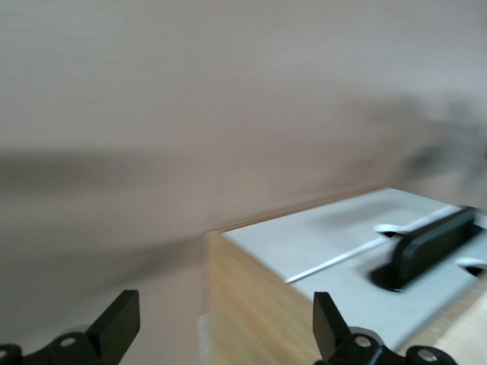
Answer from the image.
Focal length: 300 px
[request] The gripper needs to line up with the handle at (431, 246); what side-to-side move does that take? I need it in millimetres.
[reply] 164 mm right
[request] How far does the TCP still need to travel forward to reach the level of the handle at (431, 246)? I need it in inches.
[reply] ~3.1 in
